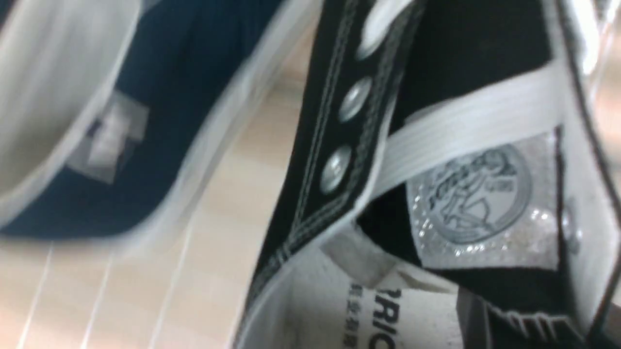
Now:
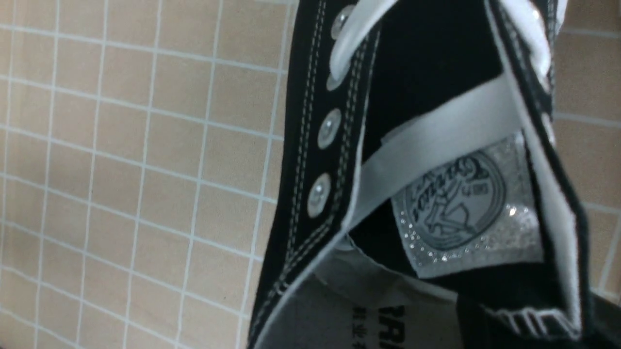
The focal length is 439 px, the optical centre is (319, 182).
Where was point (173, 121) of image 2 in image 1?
out of view
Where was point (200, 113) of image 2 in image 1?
out of view
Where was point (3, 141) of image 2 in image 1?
out of view
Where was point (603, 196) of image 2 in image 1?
out of view
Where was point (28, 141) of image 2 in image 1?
out of view
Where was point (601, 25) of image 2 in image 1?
out of view
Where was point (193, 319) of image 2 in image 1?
out of view
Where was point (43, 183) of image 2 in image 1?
out of view
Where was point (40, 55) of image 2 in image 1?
out of view
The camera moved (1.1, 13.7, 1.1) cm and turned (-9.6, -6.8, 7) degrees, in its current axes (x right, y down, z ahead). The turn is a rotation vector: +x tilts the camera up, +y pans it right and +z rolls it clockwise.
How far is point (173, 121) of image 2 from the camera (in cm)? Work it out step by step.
Match in image 1: out of view, so can't triangulate
Depth by eye ~ 31.7 cm
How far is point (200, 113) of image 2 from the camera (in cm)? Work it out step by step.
Match in image 1: out of view, so can't triangulate
Depth by eye ~ 30.7 cm
